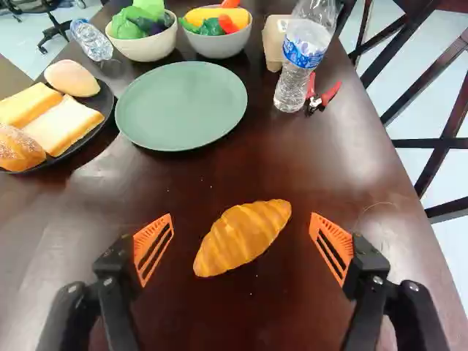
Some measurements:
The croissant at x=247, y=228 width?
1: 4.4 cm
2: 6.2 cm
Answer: 2
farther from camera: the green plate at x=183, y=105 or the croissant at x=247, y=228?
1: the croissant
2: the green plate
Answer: 2
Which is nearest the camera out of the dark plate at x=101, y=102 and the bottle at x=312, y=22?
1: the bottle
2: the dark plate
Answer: 1
